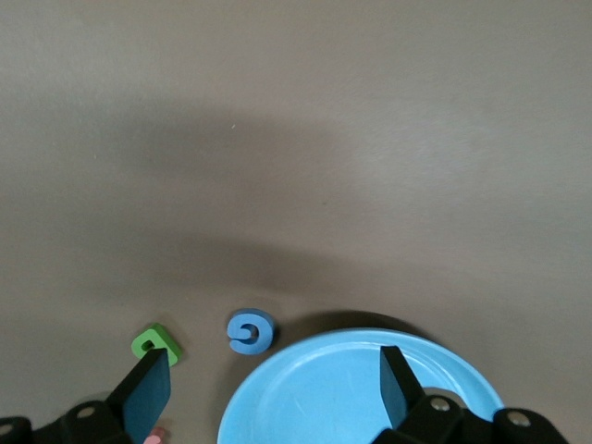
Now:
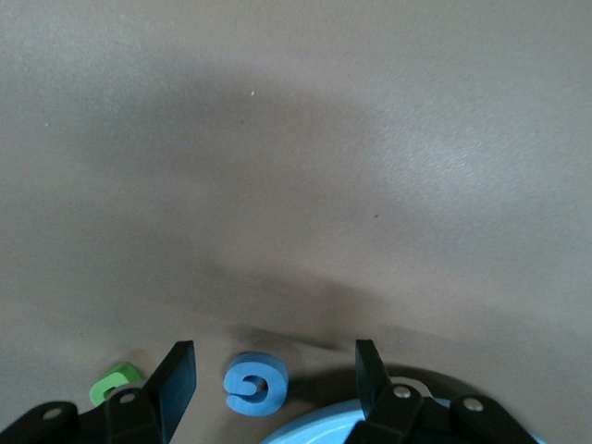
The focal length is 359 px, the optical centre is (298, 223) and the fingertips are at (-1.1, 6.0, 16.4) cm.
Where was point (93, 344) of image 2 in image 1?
[131, 311]
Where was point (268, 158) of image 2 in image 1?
[248, 169]
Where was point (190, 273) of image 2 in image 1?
[198, 253]
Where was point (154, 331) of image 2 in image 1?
[175, 298]
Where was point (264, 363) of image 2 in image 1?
[255, 314]
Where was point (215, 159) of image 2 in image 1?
[210, 172]
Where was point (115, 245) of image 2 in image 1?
[144, 237]
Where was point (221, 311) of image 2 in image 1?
[223, 279]
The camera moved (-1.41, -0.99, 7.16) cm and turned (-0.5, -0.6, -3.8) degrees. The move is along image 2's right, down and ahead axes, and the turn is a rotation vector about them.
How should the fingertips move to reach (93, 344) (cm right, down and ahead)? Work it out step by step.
Same point in image 1: (131, 311)
Lens distortion: small
Corrected for the turn = (131, 311) rotated by (0.5, 0.6, 3.8) degrees = (131, 296)
Disparity in y = 296 - 344 = -48 px
Pixels from centre = 296 - 223 = 73 px
Depth = (focal length · move down - pixels from centre · move ahead) / disparity = (359 · (-0.99) - 73 · 7.16) / (-48) = (-355.41 - 522.68) / (-48) = -878.09 / (-48) = 18.3 cm
Right of the camera = (x - centre x) · depth / focal length = (93 - 298) · 18.3 / 359 = -10.4 cm
Down from the camera = (y - centre y) · depth / focal length = (344 - 223) · 18.3 / 359 = 6.2 cm
Offset = (right, down, depth) - fingertips = (-10.4, 6.2, 18.3) - (-1.1, 6.0, 16.4) = (-9.3, 0.2, 1.9) cm
Would the fingertips close on that exact spot? no
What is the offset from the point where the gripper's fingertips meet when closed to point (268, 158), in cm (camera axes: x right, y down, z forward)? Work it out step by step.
Same point in image 1: (248, 169)
Lens distortion: small, but the point shifts too little to triangulate reliably
Estimated depth ≈ 15.6 cm
Right of the camera = (x - centre x) · depth / focal length = (268 - 298) · 15.6 / 359 = -1.3 cm
Down from the camera = (y - centre y) · depth / focal length = (158 - 223) · 15.6 / 359 = -2.8 cm
Offset = (right, down, depth) - fingertips = (-1.3, -2.8, 15.6) - (-1.1, 6.0, 16.4) = (-0.2, -8.8, -0.8) cm
Would the fingertips close on that exact spot? no
